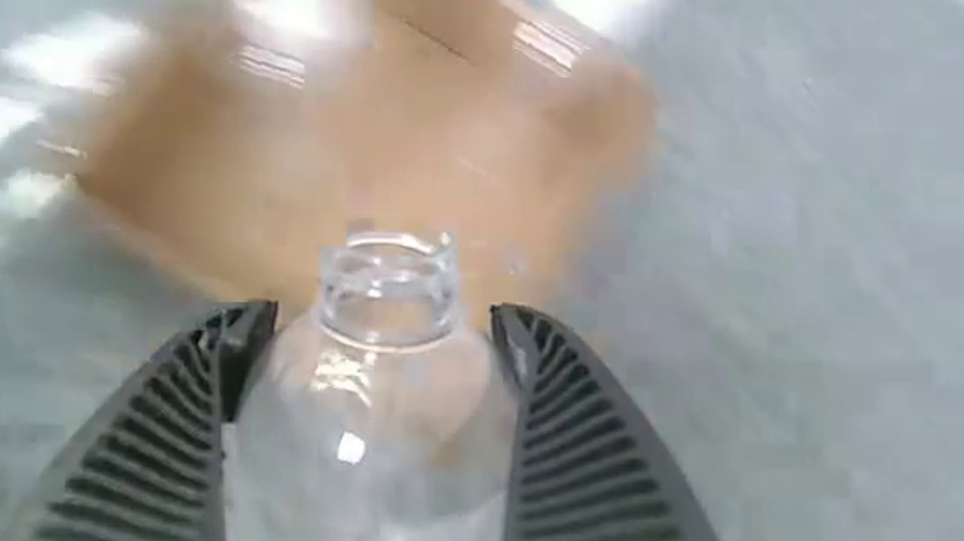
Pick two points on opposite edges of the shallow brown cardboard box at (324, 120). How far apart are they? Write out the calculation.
Real size ≈ 20.9 cm
Opposite edges: (161, 21), (562, 264)
Size in pixels = √((562 − 161)² + (264 − 21)²) = 469 px
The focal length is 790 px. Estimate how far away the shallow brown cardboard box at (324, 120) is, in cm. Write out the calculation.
Distance = focal length × real size ÷ size in pixels = 790 × 20.9 ÷ 469 = 35.2 cm
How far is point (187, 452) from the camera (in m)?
0.091
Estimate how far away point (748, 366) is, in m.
0.350
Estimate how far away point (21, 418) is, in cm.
27.7
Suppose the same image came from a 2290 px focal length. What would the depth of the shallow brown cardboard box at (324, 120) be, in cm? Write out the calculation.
Distance = focal length × real size ÷ size in pixels = 2290 × 20.9 ÷ 469 = 102.0 cm
